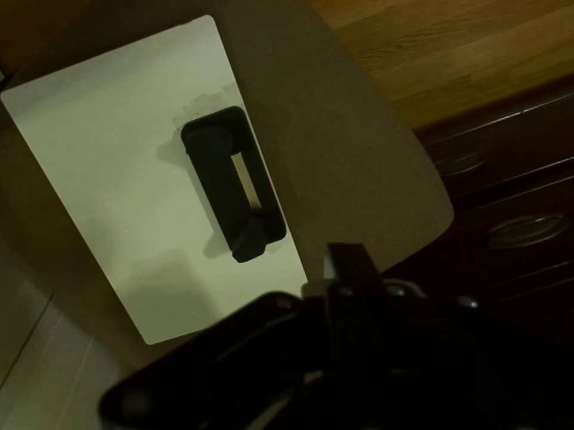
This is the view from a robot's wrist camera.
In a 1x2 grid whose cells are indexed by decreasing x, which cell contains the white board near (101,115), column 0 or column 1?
column 1
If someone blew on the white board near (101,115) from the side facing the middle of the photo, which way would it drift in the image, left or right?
left
